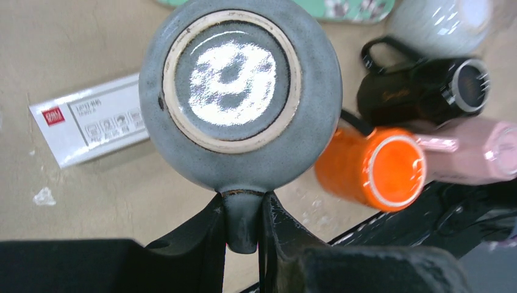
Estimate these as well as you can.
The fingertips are 0.141 m off the table.
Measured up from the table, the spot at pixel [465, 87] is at 0.111 m.
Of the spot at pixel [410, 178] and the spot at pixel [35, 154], the spot at pixel [35, 154] is lower.
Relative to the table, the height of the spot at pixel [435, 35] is 0.068 m.
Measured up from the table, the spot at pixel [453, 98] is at 0.110 m.
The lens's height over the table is 0.283 m.
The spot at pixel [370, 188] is 0.084 m above the table.
